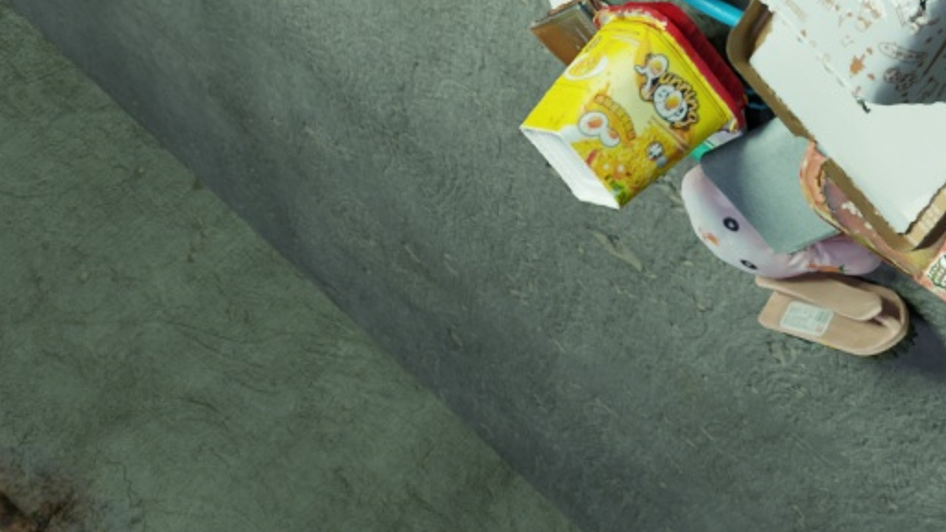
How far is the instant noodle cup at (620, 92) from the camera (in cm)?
120.3
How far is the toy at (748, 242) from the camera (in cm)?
131.1
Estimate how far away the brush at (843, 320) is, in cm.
136.2
